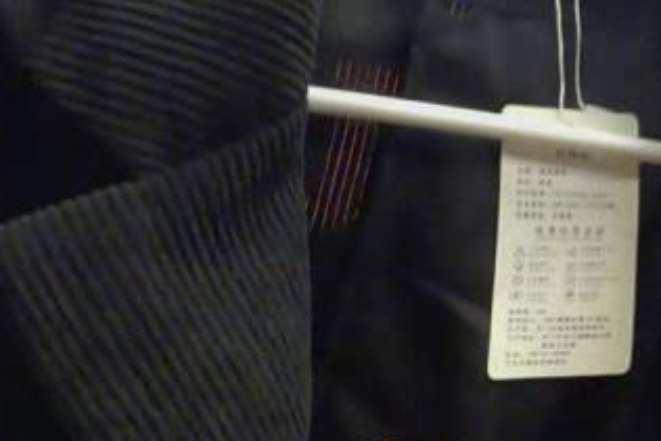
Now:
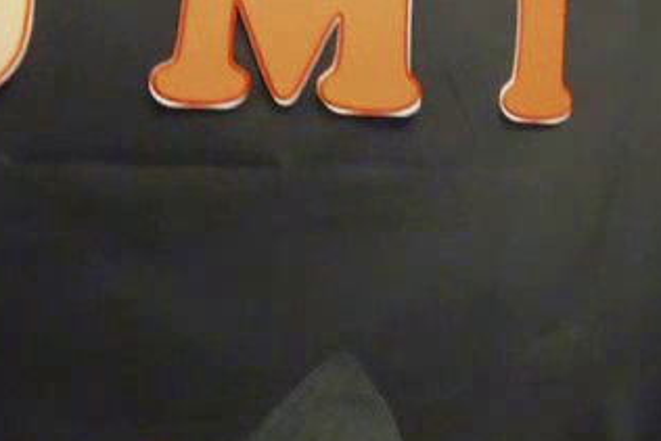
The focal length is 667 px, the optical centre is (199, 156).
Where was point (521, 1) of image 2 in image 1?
hidden
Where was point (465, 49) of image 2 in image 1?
hidden
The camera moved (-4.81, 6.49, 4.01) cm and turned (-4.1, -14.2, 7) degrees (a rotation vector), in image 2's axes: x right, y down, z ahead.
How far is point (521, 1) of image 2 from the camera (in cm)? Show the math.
Match in image 1: hidden, so can't triangulate
Estimated depth ≈ 78.7 cm
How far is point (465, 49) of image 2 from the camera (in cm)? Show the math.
Match in image 1: hidden, so can't triangulate
Estimated depth ≈ 76.2 cm
